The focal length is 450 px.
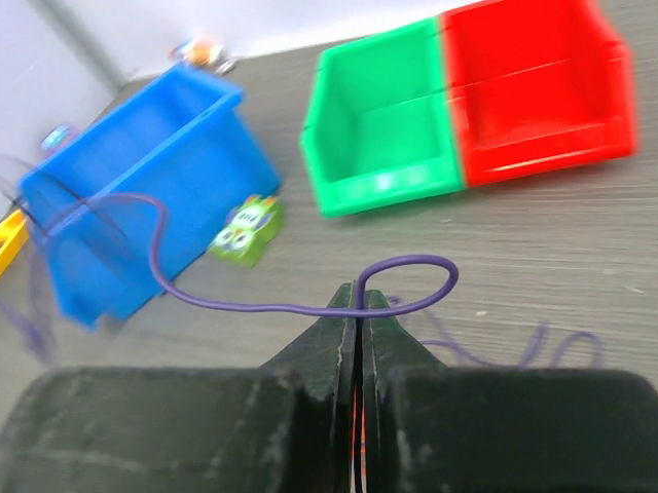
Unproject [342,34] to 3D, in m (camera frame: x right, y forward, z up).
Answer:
(0.021, 0.648, 0.310)

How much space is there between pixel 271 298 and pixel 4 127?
2.165 ft

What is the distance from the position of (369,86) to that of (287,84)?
0.190m

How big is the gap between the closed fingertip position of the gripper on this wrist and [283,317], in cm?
22.5

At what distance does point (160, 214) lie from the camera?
40.8 centimetres

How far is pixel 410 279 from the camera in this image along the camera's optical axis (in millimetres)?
336

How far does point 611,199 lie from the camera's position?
12.00 inches

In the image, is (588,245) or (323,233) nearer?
(588,245)

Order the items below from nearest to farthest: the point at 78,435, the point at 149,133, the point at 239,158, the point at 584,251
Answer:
the point at 78,435
the point at 584,251
the point at 239,158
the point at 149,133

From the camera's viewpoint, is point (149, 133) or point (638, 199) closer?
point (638, 199)

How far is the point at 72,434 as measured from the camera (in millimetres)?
33

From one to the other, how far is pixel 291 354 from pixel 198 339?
0.321 m

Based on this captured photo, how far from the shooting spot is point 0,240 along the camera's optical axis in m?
0.644

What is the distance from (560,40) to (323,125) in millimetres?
232

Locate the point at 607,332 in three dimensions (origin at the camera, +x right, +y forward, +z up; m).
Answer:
(0.168, 0.253, -0.052)

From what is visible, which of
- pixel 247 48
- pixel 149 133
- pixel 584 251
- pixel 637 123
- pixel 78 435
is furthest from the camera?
pixel 247 48

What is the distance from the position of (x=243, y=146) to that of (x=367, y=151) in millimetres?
122

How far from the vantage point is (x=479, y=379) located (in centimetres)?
3.3

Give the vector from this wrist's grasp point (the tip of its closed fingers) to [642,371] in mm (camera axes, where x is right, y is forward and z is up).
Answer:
(165, 84, -53)

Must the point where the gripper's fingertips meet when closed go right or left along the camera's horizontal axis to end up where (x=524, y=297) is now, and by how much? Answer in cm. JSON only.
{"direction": "right", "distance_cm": 12.2}

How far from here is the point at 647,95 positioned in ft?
1.147

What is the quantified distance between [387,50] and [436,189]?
17.6cm

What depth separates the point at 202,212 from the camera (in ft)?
1.434

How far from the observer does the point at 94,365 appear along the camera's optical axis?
0.425 metres

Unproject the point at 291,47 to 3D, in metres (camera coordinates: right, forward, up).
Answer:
(-0.058, 0.708, 0.314)

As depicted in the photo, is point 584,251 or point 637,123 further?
point 637,123

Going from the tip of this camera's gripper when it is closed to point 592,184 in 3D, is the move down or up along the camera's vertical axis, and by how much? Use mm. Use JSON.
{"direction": "up", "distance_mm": 65}
